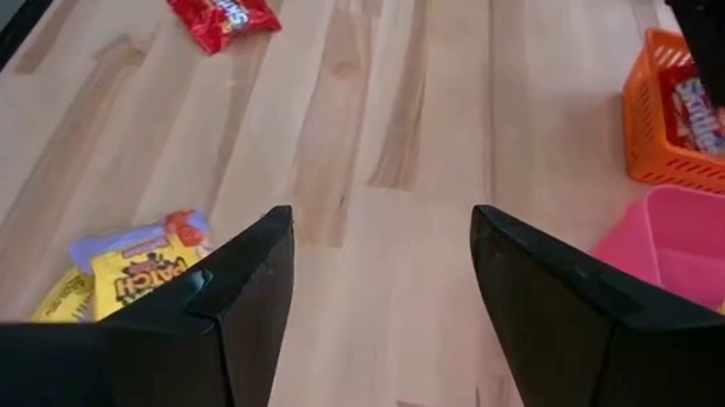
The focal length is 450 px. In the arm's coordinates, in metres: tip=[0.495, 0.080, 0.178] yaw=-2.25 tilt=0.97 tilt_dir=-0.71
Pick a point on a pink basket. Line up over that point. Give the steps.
Pink basket: at (699, 241)
Going straight down, the gripper lands at: (353, 364)
Error right in the picture ≈ 0.223 m
Error up in the picture ≈ 0.074 m
Picture right, in the arm's axes = (cos(yaw), sin(yaw)) = (cos(-2.25), sin(-2.25)) = (-0.628, -0.778)
Picture up, in the arm's axes = (-sin(yaw), cos(yaw)) = (0.778, -0.628)
Move = error right × picture right + error up × picture up = 0.223 × (-0.628, -0.778) + 0.074 × (0.778, -0.628) = (-0.082, -0.220) m
New position = tip + move = (0.495, 0.080) + (-0.082, -0.220) = (0.413, -0.140) m
Length of the move = √((-0.082)² + (-0.220)²) = 0.235 m
Lined up before the move (within 0.02 m)? 0.235 ≥ 0.02, so no
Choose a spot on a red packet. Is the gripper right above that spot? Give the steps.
Red packet: at (219, 4)
Going straight down, the gripper lands at: (353, 364)
Error right in the picture ≈ -0.115 m
Error up in the picture ≈ 0.266 m
Picture right, in the arm's axes = (cos(yaw), sin(yaw)) = (cos(-2.25), sin(-2.25)) = (-0.628, -0.778)
Picture up, in the arm's axes = (-sin(yaw), cos(yaw)) = (0.778, -0.628)
Move = error right × picture right + error up × picture up = -0.115 × (-0.628, -0.778) + 0.266 × (0.778, -0.628) = (0.279, -0.078) m
New position = tip + move = (0.495, 0.080) + (0.279, -0.078) = (0.774, 0.002) m
Length of the move = √(0.279² + (-0.078)²) = 0.290 m
Lined up (within 0.02 m)? 0.290 ≥ 0.02, so no
